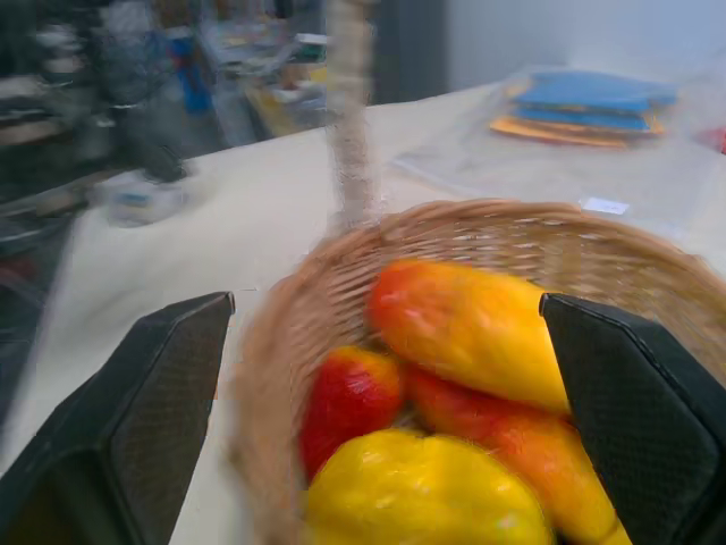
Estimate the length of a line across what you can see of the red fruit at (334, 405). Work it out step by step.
Physical size ≈ 5.5 cm
Edge pixels: (300, 429), (396, 364)
Size in pixels = √((396 − 300)² + (429 − 364)²) = 116 px
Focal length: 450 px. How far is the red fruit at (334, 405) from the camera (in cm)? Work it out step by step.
Distance = focal length × physical size / size in pixels = 450 × 5.5 / 116 = 21.3 cm
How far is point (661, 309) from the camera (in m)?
0.211
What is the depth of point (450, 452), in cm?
17.5
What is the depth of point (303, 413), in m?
0.215
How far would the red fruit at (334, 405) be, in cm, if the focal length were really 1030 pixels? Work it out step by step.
Distance = focal length × physical size / size in pixels = 1030 × 5.5 / 116 = 48.8 cm
